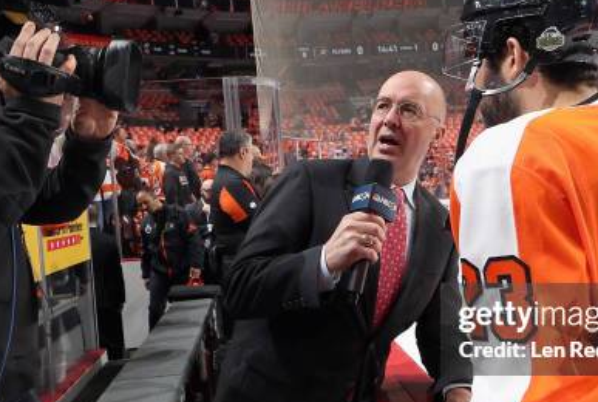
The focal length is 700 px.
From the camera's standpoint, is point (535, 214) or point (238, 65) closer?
point (535, 214)

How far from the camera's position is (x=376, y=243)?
1.15 metres

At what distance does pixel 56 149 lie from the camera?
76.5 inches

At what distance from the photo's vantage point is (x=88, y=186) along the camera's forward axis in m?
1.29

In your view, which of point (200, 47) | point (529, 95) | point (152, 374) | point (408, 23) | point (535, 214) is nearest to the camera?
point (535, 214)

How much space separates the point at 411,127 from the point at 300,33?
5.06m

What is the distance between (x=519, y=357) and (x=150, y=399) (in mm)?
1713

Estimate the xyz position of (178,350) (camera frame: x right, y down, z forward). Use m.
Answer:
(-0.47, 0.58, 2.74)

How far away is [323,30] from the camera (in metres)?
6.81

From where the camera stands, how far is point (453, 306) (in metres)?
1.50

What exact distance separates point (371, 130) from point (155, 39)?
2095 centimetres

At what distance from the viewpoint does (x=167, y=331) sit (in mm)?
3106

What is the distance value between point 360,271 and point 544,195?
1.71ft

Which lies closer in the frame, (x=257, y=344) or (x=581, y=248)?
(x=581, y=248)

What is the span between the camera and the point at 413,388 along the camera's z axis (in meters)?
1.46

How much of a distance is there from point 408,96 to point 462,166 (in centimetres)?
82

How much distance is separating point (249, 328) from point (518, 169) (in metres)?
0.85

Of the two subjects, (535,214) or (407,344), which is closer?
(535,214)

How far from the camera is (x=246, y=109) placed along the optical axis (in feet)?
18.2

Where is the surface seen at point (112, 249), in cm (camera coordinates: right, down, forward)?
(-108, 28, 413)

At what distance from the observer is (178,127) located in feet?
32.0

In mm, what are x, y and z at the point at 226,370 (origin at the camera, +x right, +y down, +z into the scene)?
(-149, 351, 1453)

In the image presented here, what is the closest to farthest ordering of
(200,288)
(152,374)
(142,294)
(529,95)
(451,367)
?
(529,95) < (451,367) < (152,374) < (200,288) < (142,294)
